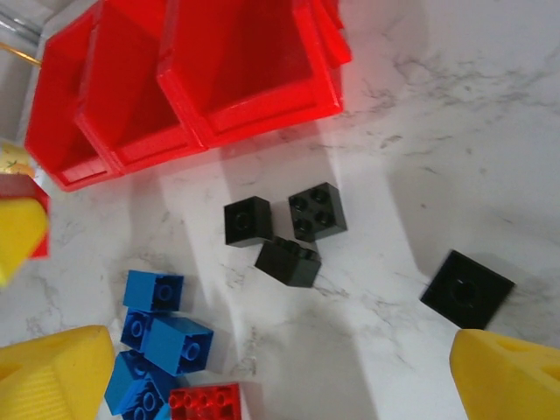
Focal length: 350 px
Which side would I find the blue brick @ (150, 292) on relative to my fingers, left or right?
left
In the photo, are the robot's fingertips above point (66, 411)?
yes
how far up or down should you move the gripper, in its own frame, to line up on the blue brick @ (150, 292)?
down by 107 millimeters
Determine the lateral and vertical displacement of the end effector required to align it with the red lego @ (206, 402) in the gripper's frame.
left by 53 millimeters, down by 149 millimeters
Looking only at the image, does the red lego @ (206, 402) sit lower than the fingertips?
yes
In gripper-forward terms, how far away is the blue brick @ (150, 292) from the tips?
160 millimeters
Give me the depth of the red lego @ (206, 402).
239 millimeters
